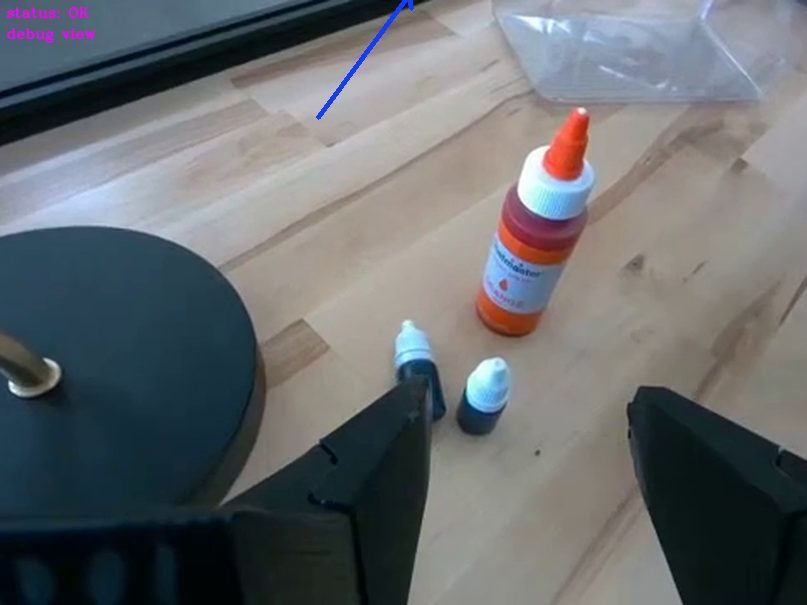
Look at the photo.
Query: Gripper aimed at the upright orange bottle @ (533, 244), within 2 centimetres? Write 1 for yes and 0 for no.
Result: 1
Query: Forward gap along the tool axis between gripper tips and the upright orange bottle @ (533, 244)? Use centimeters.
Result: approx. 13.8 centimetres
